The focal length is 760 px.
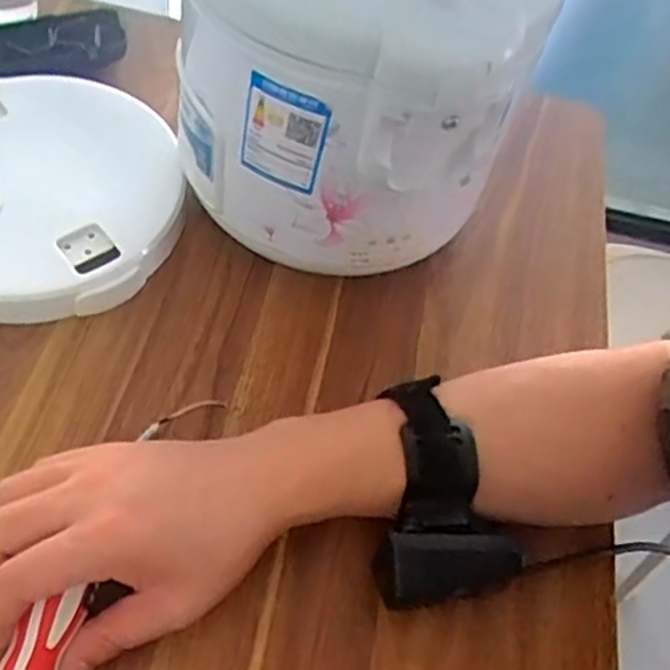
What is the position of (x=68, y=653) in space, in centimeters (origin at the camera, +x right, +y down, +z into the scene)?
(-12.3, 14.7, 35.0)

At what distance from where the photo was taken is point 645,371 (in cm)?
41.1

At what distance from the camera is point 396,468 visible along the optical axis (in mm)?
380

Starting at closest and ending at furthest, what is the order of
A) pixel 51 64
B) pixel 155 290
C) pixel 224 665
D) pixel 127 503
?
1. pixel 127 503
2. pixel 224 665
3. pixel 155 290
4. pixel 51 64

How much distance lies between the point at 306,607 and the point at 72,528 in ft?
0.43

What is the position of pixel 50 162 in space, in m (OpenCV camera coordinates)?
(-0.204, -0.123, 0.526)

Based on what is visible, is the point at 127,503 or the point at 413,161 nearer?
the point at 127,503

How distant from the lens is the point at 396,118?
1.193ft

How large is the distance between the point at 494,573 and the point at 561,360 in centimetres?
12.0

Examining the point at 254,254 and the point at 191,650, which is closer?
the point at 191,650

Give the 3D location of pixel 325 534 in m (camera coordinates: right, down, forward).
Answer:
(-0.005, 0.103, 0.400)

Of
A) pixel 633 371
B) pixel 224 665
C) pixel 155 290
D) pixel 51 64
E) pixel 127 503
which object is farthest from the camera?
pixel 51 64

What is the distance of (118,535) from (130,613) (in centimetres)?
4.2

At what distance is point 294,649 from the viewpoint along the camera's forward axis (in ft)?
1.26

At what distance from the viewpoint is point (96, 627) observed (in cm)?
35.1

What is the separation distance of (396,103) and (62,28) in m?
0.38

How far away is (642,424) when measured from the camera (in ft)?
1.32

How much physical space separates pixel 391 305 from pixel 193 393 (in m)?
0.14

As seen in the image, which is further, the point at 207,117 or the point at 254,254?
the point at 254,254

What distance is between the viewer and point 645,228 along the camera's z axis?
165.0 centimetres

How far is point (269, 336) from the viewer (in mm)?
475

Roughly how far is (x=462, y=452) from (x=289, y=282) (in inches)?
6.58

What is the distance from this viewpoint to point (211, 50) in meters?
0.40
